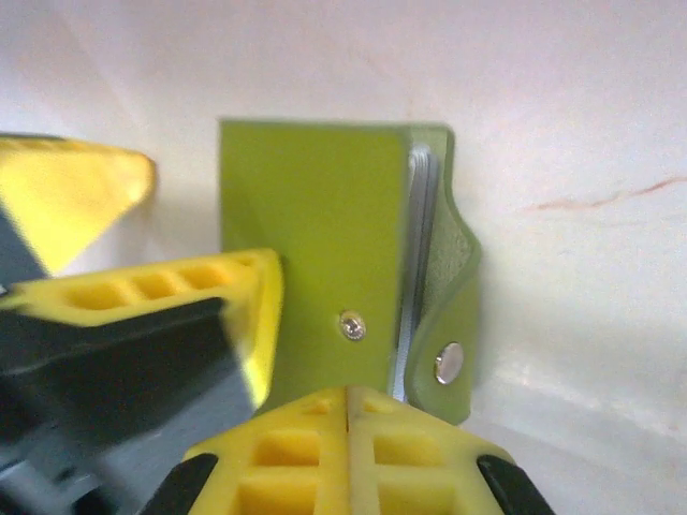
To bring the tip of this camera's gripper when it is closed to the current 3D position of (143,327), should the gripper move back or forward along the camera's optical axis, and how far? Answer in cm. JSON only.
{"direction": "back", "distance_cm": 1.7}

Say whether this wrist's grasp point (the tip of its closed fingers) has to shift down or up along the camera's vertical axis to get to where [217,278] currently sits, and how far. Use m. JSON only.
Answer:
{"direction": "up", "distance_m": 0.028}

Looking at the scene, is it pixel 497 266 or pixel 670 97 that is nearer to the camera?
pixel 670 97

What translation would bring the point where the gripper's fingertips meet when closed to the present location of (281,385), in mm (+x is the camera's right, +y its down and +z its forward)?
(-21, 8, 42)

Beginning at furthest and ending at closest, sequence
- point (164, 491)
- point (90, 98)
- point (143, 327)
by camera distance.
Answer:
point (90, 98) → point (143, 327) → point (164, 491)

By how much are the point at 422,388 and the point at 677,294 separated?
0.060 m

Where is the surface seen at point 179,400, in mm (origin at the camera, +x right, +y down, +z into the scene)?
(-34, 30, 88)

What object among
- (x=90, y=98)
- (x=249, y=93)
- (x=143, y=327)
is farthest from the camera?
(x=90, y=98)

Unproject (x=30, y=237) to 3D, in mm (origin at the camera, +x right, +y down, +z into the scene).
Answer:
(-123, -8, 165)

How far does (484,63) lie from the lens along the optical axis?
105 mm

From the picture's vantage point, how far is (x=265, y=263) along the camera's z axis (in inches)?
4.42

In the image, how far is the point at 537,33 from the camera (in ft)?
0.321

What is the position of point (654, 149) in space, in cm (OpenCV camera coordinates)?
(6.8, -2.3, 9.0)

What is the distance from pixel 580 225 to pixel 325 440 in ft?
0.254

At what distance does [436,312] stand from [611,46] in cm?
6.9

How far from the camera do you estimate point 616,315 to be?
0.100m

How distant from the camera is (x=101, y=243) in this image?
0.727 ft

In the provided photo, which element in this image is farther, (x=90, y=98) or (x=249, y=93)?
(x=90, y=98)

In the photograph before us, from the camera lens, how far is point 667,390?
0.097 m

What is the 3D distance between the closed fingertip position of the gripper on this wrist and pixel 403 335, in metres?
0.026

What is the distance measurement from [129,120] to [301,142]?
113 millimetres

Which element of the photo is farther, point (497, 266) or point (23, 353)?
point (497, 266)

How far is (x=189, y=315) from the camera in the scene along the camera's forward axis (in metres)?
0.083

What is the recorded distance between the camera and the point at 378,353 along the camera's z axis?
111 millimetres

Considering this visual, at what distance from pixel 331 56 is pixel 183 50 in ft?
0.228

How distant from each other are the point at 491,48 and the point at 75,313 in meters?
0.109

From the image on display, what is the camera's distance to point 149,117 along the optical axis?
0.180m
